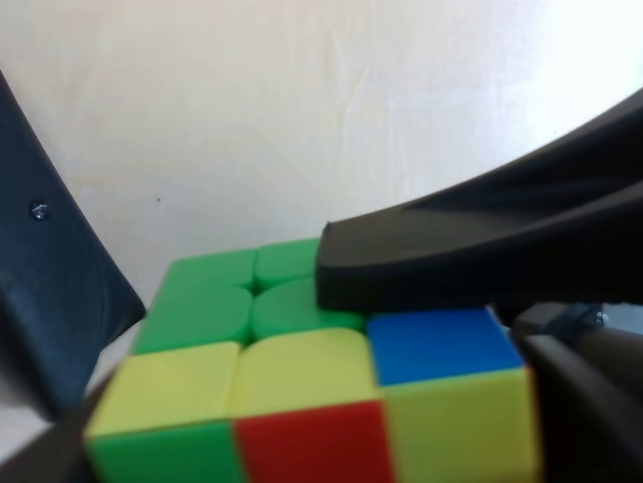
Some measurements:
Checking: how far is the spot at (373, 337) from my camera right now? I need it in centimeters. 9.1
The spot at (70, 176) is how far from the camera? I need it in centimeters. 30.9
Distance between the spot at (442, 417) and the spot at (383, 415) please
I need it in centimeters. 0.8
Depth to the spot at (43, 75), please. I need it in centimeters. 29.4
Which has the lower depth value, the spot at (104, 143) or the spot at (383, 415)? spot at (383, 415)
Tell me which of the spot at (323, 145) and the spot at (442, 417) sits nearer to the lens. spot at (442, 417)
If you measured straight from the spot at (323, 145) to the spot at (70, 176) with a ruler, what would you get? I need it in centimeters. 15.8
